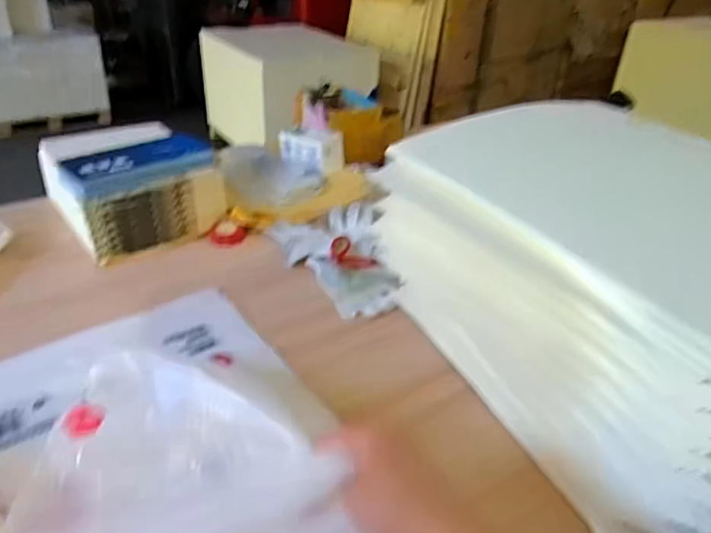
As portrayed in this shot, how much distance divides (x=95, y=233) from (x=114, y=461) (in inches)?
19.55

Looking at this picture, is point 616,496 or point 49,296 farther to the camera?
point 49,296

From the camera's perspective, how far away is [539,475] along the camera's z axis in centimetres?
62.7

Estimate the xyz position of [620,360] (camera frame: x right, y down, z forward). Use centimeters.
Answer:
(21.4, 7.5, 43.9)

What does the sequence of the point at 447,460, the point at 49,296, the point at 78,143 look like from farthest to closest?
1. the point at 78,143
2. the point at 49,296
3. the point at 447,460

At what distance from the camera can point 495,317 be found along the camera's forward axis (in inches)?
23.33

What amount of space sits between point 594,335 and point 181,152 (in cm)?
81.7

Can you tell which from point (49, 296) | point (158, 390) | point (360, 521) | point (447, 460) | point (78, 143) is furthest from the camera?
point (78, 143)

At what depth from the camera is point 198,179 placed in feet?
3.286

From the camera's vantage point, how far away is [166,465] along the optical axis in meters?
0.533

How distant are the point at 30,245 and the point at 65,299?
148 mm

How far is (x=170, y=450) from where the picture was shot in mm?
540

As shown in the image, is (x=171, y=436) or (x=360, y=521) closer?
(x=360, y=521)

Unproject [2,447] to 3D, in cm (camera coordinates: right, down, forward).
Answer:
(-41.9, 21.4, 62.6)

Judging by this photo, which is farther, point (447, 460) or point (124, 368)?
point (447, 460)

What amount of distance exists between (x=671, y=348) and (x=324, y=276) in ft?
2.021

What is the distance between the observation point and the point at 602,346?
1.488ft

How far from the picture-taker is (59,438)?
55.7 centimetres

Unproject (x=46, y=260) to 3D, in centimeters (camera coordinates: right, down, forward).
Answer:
(-58.6, -1.1, 99.5)

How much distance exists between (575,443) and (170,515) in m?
0.404

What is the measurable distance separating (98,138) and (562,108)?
97.3 centimetres

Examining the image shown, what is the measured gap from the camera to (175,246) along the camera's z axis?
1.028 metres

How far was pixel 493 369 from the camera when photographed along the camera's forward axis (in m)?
0.644
